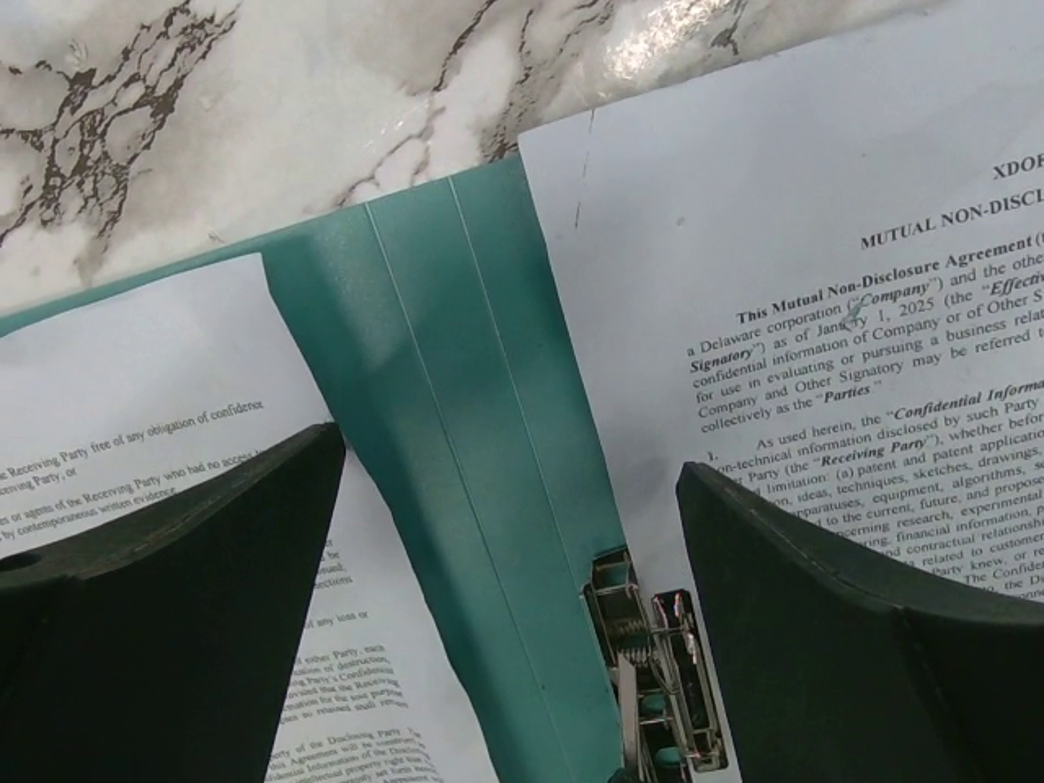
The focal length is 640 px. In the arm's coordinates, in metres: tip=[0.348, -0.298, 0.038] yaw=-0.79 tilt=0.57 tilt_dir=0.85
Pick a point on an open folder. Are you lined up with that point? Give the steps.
Open folder: pixel (442, 376)
Spot straight below the gripper: (505, 449)
Error right in the picture ≈ -0.016 m
Error up in the picture ≈ 0.020 m
Picture right, in the arm's axes = (cos(yaw), sin(yaw)) = (cos(-0.79), sin(-0.79)) = (0.704, -0.710)
Picture up, in the arm's axes = (-sin(yaw), cos(yaw)) = (0.710, 0.704)
Move = error right × picture right + error up × picture up = -0.016 × (0.704, -0.710) + 0.020 × (0.710, 0.704) = (0.003, 0.025) m
New position = tip + move = (0.348, -0.298) + (0.003, 0.025) = (0.351, -0.273) m
Distance to move = √(0.003² + 0.025²) = 0.025 m
Lined up (within 0.02 m)? 0.025 ≥ 0.02, so no
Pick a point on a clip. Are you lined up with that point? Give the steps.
Clip: pixel (653, 654)
Spot straight below the gripper: (505, 449)
Error right in the picture ≈ 0.042 m
Error up in the picture ≈ -0.061 m
Picture right, in the arm's axes = (cos(yaw), sin(yaw)) = (cos(-0.79), sin(-0.79)) = (0.704, -0.710)
Picture up, in the arm's axes = (-sin(yaw), cos(yaw)) = (0.710, 0.704)
Move = error right × picture right + error up × picture up = 0.042 × (0.704, -0.710) + (-0.061) × (0.710, 0.704) = (-0.014, -0.073) m
New position = tip + move = (0.348, -0.298) + (-0.014, -0.073) = (0.334, -0.371) m
Distance to move = √((-0.014)² + (-0.073)²) = 0.074 m
Lined up (within 0.02 m)? 0.074 ≥ 0.02, so no
